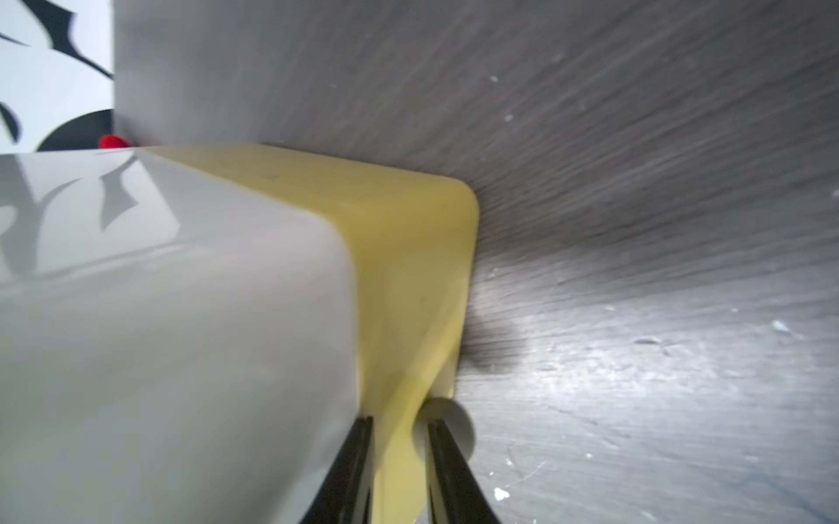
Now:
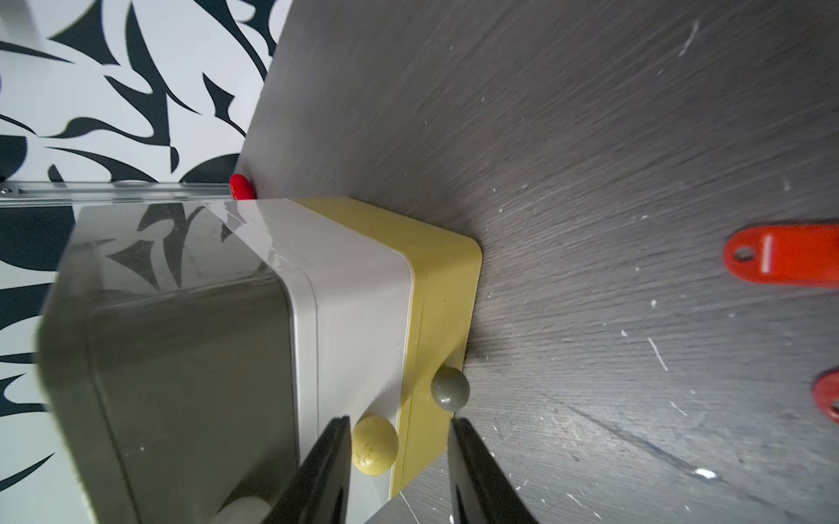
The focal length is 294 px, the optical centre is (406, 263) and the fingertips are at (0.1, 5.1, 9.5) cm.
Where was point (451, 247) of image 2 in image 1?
[417, 198]
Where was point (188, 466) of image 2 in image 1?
out of view
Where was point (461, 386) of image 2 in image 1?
[460, 427]
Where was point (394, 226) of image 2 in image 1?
[317, 171]
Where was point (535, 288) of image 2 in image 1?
[582, 255]
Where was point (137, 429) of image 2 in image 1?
out of view
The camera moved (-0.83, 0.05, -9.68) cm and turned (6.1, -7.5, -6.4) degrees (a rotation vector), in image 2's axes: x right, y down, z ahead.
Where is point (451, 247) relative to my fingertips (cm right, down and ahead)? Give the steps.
In image 1: (417, 198)
Lens distortion: small
Without the rotation = (417, 198) rotated by (-6.1, 7.5, 6.4) degrees = (461, 233)
Disparity in y = 233 - 247 = -14 px
Pixels from centre = 233 - 263 = -30 px
Depth = (focal length * move down - pixels from centre * move ahead) / disparity = (294 * 0.05 - (-30) * (-9.68)) / (-14) = (14.7 - 290.4) / (-14) = -275.7 / (-14) = 19.7 cm
Right of the camera = (x - centre x) * depth / focal length = (451 - 406) * 19.7 / 294 = 3.0 cm
Down from the camera = (y - centre y) * depth / focal length = (247 - 263) * 19.7 / 294 = -1.1 cm
Offset = (right, down, depth) - fingertips = (3.0, -1.1, 19.7) - (0.1, 5.1, 9.5) = (2.9, -6.2, 10.2) cm
Would closing now pinch that exact spot? no
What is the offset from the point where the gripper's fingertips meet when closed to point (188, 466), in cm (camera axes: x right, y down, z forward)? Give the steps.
In image 1: out of view, so can't triangulate
Depth ≈ 10.7 cm
Right of the camera ≈ -7.9 cm
Down from the camera ≈ 6.9 cm
Offset = (right, down, depth) - fingertips = (-7.9, 6.9, 10.7) - (0.1, 5.1, 9.5) = (-8.0, 1.8, 1.2) cm
Would closing now pinch that exact spot? no
